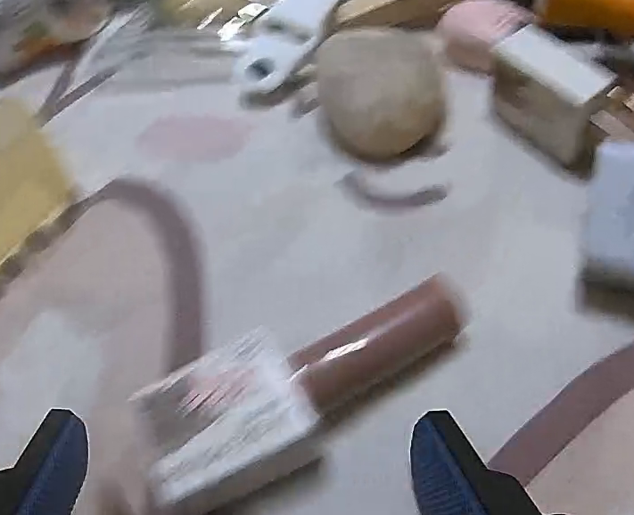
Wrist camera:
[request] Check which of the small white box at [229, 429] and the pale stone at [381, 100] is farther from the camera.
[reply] the pale stone
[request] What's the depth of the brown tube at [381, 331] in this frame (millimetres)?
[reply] 134 mm
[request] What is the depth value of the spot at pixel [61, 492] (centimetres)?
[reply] 9.2 cm
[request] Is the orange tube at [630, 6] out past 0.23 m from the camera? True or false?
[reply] false
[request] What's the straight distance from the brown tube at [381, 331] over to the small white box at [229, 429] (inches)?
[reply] 1.7 in
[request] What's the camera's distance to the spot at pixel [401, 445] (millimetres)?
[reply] 127 mm
